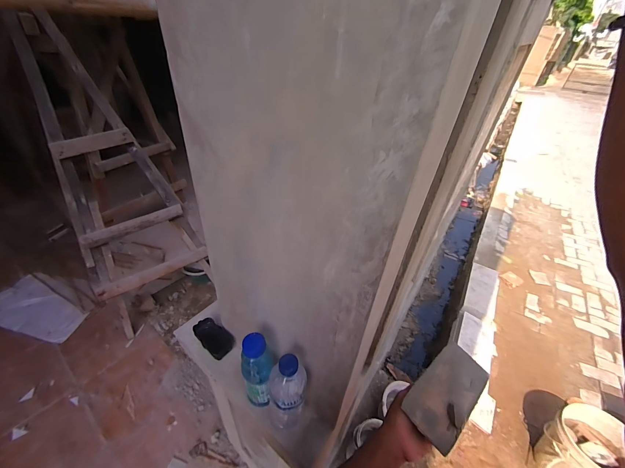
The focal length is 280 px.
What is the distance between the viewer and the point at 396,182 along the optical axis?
0.235 meters

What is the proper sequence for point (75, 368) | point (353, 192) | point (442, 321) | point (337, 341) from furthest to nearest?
1. point (442, 321)
2. point (75, 368)
3. point (337, 341)
4. point (353, 192)

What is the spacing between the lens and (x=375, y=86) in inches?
8.35

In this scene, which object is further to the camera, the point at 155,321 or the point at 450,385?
the point at 155,321

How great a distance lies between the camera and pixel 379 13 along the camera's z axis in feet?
0.621

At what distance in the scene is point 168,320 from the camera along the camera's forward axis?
1508 mm

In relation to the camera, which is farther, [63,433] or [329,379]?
[63,433]

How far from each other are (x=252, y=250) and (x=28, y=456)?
1.368m

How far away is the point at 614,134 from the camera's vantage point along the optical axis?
224mm

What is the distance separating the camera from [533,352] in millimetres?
1846

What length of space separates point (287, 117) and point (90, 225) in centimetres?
124.5

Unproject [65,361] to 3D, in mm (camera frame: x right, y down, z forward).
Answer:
(-1148, 596, 1278)

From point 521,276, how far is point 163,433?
8.681ft

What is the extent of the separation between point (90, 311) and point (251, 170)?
1619 mm

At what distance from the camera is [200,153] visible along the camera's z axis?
0.407 meters

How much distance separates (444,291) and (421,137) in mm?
2473

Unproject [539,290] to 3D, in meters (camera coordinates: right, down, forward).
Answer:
(1.787, 0.444, 2.166)

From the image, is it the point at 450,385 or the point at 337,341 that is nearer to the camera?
the point at 337,341

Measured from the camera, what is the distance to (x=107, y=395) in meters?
1.209

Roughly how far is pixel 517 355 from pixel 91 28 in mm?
3070

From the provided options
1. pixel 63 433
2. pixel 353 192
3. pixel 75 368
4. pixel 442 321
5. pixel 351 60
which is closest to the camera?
pixel 351 60

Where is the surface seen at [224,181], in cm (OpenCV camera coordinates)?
(-13.2, -7.8, 41.0)

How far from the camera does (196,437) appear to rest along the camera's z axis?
112.9 cm
